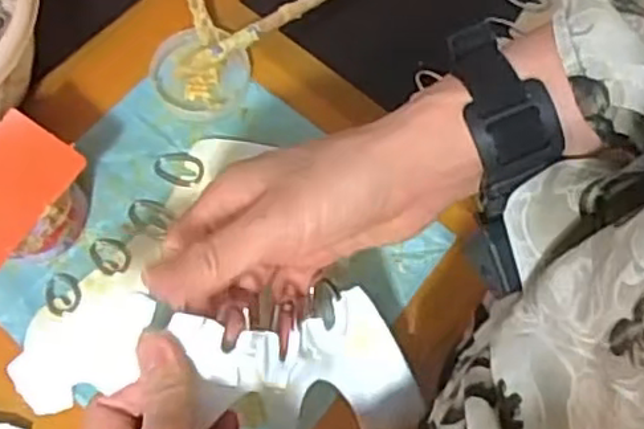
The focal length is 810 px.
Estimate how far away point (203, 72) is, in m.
0.53
